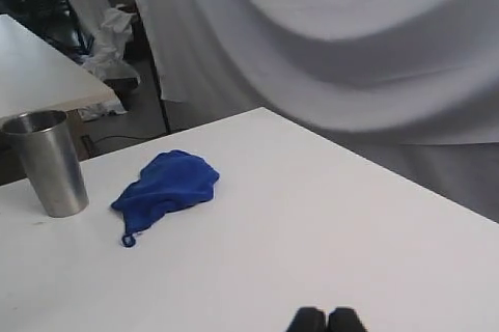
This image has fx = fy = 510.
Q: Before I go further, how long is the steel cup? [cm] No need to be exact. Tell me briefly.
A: From one end to the other, the steel cup is roughly 16 cm.
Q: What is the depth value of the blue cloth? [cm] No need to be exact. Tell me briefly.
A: The blue cloth sits 78 cm from the camera.
